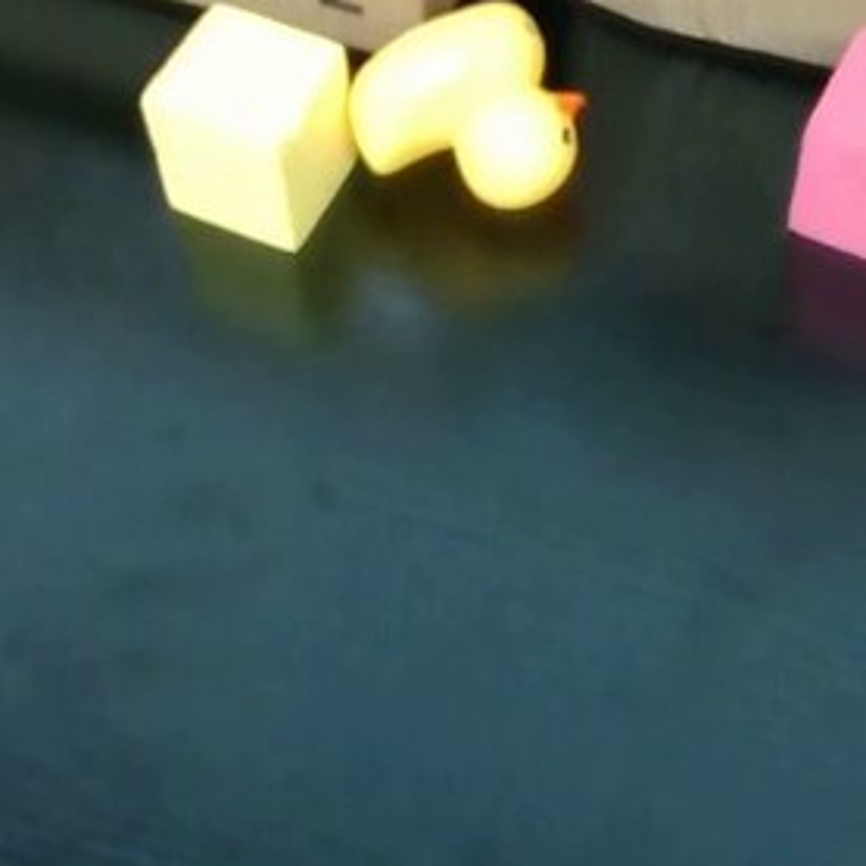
* **the yellow cube breadth:** 5.4 cm
